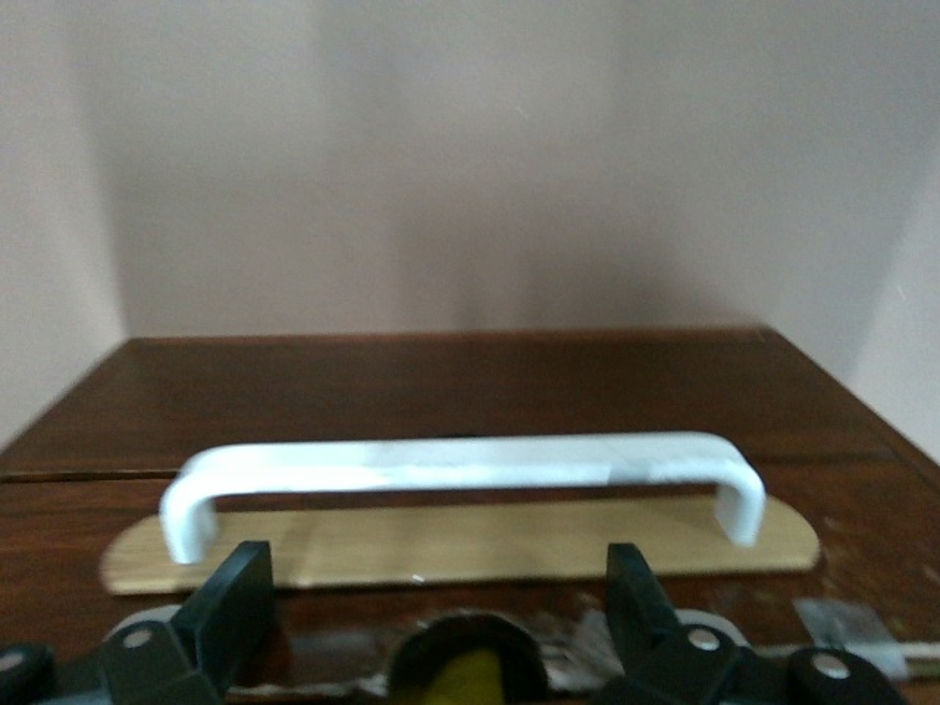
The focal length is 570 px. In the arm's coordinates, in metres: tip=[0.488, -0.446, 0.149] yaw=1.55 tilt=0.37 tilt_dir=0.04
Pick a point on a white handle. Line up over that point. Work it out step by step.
White handle: pixel (608, 458)
Spot straight below the gripper: (438, 574)
Offset right in the picture ≈ 0.047 m
Offset up in the picture ≈ 0.035 m
Picture right, in the arm's axes = (cos(yaw), sin(yaw)) = (cos(1.55), sin(1.55)) = (0.021, 1.000)
Picture up, in the arm's axes = (-sin(yaw), cos(yaw)) = (-1.000, 0.021)
Move = offset right * picture right + offset up * picture up = 0.047 * (0.021, 1.000) + 0.035 * (-1.000, 0.021) = (-0.034, 0.048) m
New position = tip + move = (0.488, -0.446) + (-0.034, 0.048) = (0.454, -0.398) m
Distance to move = sqrt((-0.034)^2 + 0.048^2) = 0.059 m
Lined up before the move (within 0.02 m)? 0.059 >= 0.02, so no
